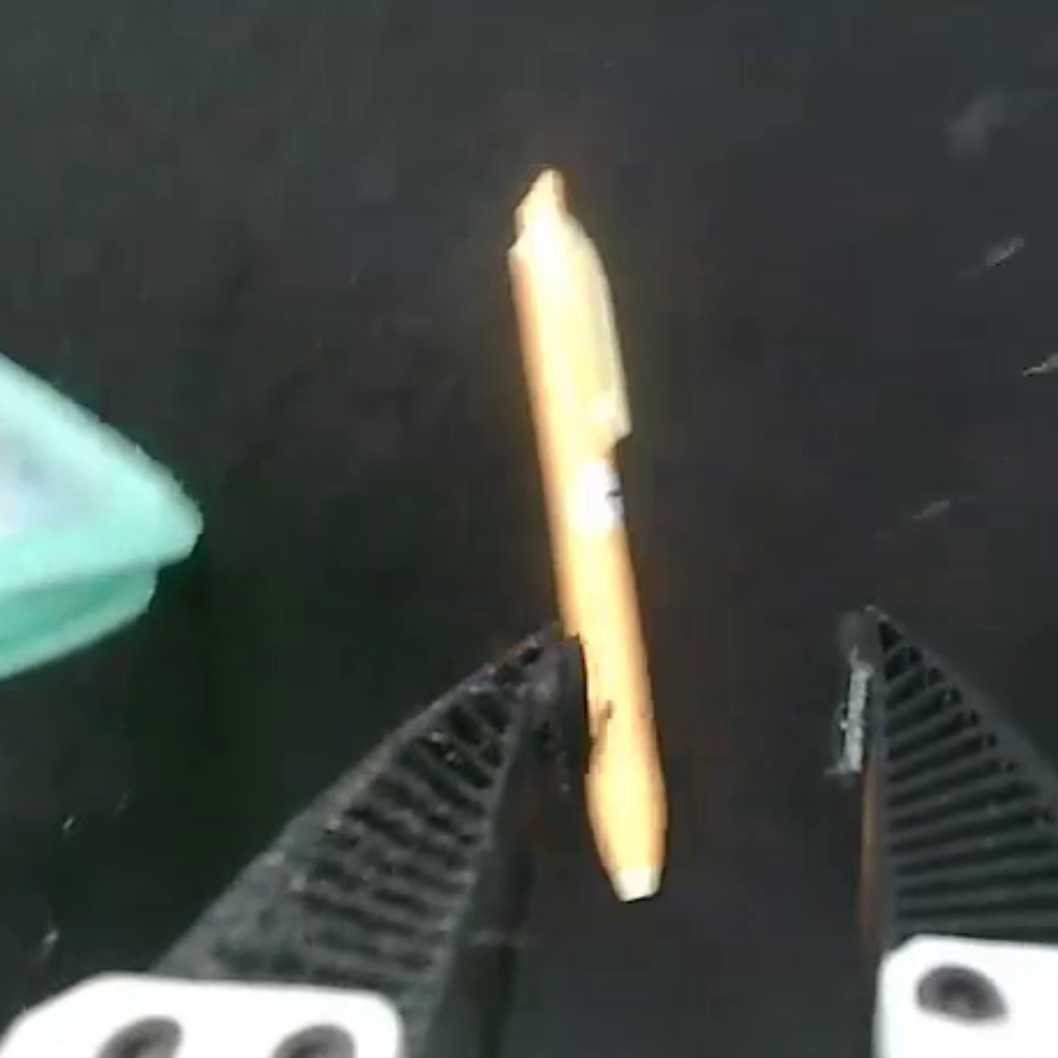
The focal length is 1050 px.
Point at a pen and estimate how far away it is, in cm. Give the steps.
Location: (580, 537)
Edges: (545, 172), (650, 895)
Apparent size = sqrt((650 - 545)^2 + (895 - 172)^2) = 731 px
Physical size: about 15.0 cm
Distance = focal length * physical size / apparent size = 1050 * 15.0 / 731 = 21.5 cm
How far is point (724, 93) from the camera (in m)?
0.238
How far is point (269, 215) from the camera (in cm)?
21.9
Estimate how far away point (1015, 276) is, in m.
0.235
